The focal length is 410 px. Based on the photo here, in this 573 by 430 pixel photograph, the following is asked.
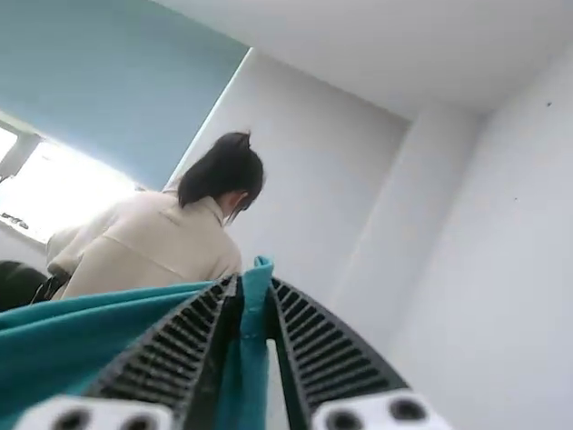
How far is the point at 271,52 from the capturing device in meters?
2.222

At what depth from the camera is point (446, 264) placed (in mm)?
1575

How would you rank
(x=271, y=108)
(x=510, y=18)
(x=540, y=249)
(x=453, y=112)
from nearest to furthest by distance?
(x=540, y=249) < (x=510, y=18) < (x=453, y=112) < (x=271, y=108)

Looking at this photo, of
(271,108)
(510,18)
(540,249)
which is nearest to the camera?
(540,249)

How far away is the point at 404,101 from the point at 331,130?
0.382 meters

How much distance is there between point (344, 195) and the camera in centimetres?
207.3

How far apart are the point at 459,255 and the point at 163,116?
1.681 metres

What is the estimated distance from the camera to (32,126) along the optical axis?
2.300 m

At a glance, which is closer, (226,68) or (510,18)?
(510,18)

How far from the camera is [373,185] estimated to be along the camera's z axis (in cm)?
208.1

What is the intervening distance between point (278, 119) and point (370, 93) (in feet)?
1.622

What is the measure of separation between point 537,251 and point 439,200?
69.3 cm

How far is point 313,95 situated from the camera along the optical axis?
7.233 ft

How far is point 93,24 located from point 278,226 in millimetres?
1662

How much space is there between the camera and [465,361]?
1.187 metres

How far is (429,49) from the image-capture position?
67.78 inches

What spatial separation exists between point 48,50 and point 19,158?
2.162ft

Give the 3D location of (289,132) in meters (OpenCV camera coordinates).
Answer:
(0.014, -0.433, 2.154)

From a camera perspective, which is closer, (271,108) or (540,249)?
(540,249)

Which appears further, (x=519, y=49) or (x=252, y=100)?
(x=252, y=100)

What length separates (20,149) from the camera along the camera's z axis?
2.305 m

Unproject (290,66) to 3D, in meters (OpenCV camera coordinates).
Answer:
(0.020, -0.808, 2.246)

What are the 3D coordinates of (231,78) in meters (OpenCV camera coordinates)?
(-0.313, -0.770, 2.322)
